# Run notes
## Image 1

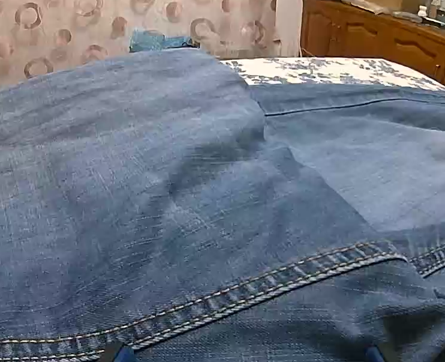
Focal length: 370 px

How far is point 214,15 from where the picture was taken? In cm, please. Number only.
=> 192.0
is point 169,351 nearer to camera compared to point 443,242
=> yes
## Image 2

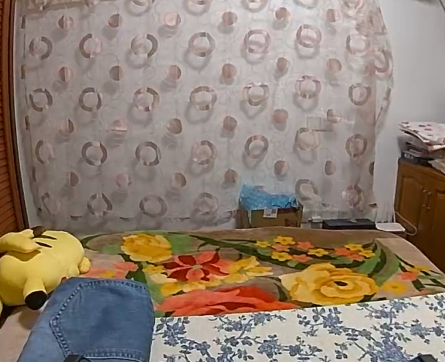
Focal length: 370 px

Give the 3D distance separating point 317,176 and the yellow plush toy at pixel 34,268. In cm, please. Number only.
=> 167.9
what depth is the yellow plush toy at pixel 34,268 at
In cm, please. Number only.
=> 88.6
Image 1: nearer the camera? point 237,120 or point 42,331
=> point 42,331
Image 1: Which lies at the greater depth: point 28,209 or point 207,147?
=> point 207,147
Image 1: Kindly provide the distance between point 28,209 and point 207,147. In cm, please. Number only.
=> 8.2
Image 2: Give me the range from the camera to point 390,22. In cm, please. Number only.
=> 199.5
